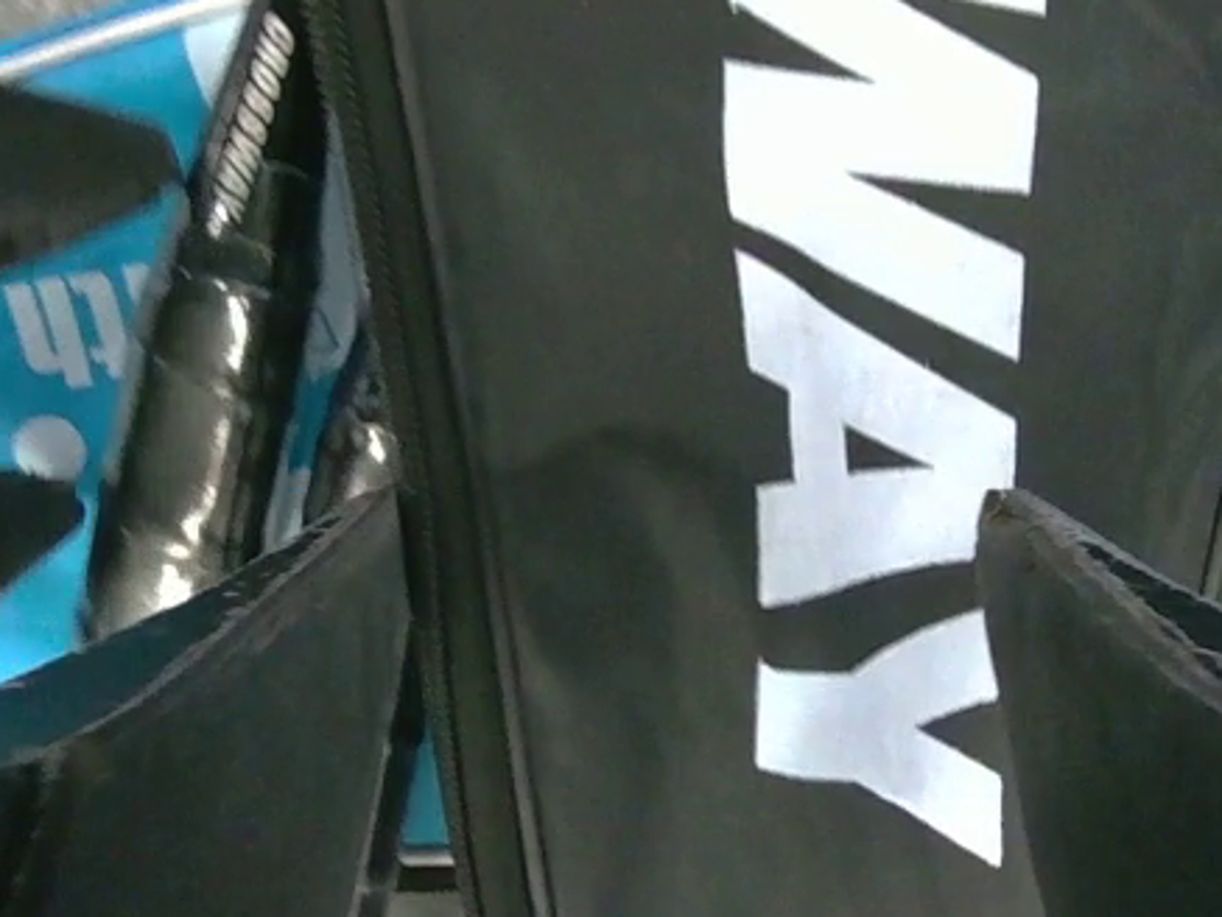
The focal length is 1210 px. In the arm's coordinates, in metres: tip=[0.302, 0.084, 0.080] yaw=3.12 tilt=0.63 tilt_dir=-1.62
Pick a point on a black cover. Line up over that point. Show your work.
Black cover: at (954, 269)
Going straight down, the gripper lands at: (691, 420)
Gap right in the picture ≈ 0.041 m
Gap up in the picture ≈ 0.023 m
Picture right, in the arm's axes = (cos(yaw), sin(yaw)) = (cos(3.12), sin(3.12)) = (-1.000, 0.022)
Picture up, in the arm's axes = (-sin(yaw), cos(yaw)) = (-0.022, -1.000)
Move = gap right × picture right + gap up × picture up = 0.041 × (-1.000, 0.022) + 0.023 × (-0.022, -1.000) = (-0.042, -0.022) m
Goal = tip + move = (0.302, 0.084) + (-0.042, -0.022) = (0.260, 0.062) m
Distance to move = √((-0.042)² + (-0.022)²) = 0.047 m
Lined up already (within 0.02 m)? 0.047 ≥ 0.02, so no
